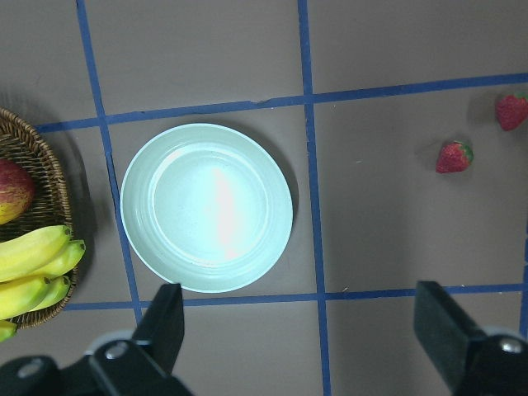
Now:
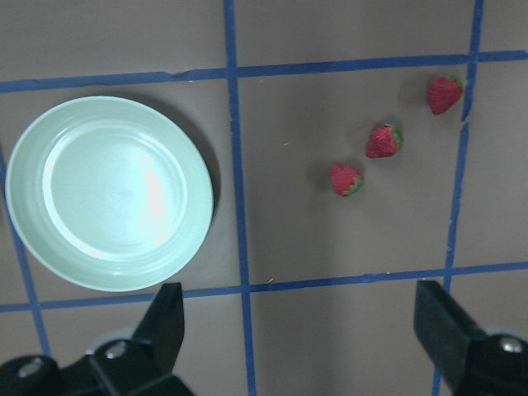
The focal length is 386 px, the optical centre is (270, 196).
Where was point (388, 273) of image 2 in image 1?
[463, 286]
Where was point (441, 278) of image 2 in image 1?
[519, 293]
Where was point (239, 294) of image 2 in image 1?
[316, 301]
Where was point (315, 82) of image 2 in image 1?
[385, 104]
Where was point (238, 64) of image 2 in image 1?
[313, 92]
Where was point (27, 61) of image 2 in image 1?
[139, 97]
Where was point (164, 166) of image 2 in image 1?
[249, 183]
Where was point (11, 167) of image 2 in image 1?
[125, 184]
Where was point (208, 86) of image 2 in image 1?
[287, 111]
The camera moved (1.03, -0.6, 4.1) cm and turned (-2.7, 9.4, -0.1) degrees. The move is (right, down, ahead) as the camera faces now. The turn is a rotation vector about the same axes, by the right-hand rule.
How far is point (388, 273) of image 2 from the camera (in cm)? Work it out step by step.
Match in image 1: (463, 286)
Lens distortion: small
Without the rotation = (463, 286) rotated by (2.7, -9.4, 0.1) degrees = (388, 262)
Shift in y = 262 - 273 = -11 px
Pixels from centre = 262 - 196 = 66 px
Depth = (focal length * move down - pixels from centre * move ahead) / shift = (386 * (-0.6) - 66 * 4.1) / (-11) = (-231.6 - 270.6) / (-11) = -502.2 / (-11) = 45.7 cm
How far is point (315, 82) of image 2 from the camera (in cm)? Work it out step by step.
Match in image 1: (385, 104)
Lens distortion: small
Without the rotation = (385, 104) rotated by (2.7, -9.4, 0.1) degrees = (320, 88)
Shift in y = 88 - 82 = 6 px, too small to triangulate
Depth by eye: about 37.9 cm
